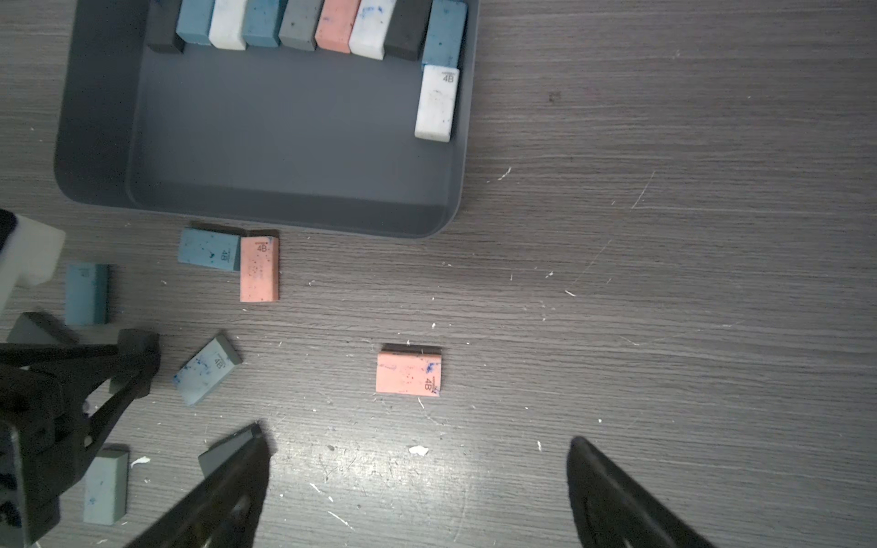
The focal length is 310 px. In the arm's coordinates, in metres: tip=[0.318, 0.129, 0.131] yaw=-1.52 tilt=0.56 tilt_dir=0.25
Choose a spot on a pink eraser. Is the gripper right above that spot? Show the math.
Pink eraser: pixel (407, 373)
Spot straight below the gripper: (448, 369)
Offset right in the picture: about -0.027 m
Offset up in the picture: about -0.002 m
Picture right, in the arm's axes = (cos(yaw), sin(yaw)) = (cos(-1.52), sin(-1.52)) = (0.051, -0.999)
Picture up, in the arm's axes = (-sin(yaw), cos(yaw)) = (0.999, 0.051)
Move = offset right * picture right + offset up * picture up = -0.027 * (0.051, -0.999) + (-0.002) * (0.999, 0.051) = (-0.003, 0.027) m
New position = tip + move = (0.318, 0.129) + (-0.003, 0.027) = (0.315, 0.156) m
Length of the move = sqrt((-0.003)^2 + 0.027^2) = 0.027 m
Lined up (within 0.02 m)? 0.027 >= 0.02, so no
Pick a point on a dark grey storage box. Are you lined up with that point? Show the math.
Dark grey storage box: pixel (284, 142)
Spot straight below the gripper: (448, 369)
Offset right in the picture: about -0.124 m
Offset up in the picture: about 0.154 m
Picture right, in the arm's axes = (cos(yaw), sin(yaw)) = (cos(-1.52), sin(-1.52)) = (0.051, -0.999)
Picture up, in the arm's axes = (-sin(yaw), cos(yaw)) = (0.999, 0.051)
Move = offset right * picture right + offset up * picture up = -0.124 * (0.051, -0.999) + 0.154 * (0.999, 0.051) = (0.148, 0.132) m
New position = tip + move = (0.318, 0.129) + (0.148, 0.132) = (0.466, 0.261) m
Length of the move = sqrt(0.148^2 + 0.132^2) = 0.198 m
Lined up (within 0.02 m)? 0.198 >= 0.02, so no
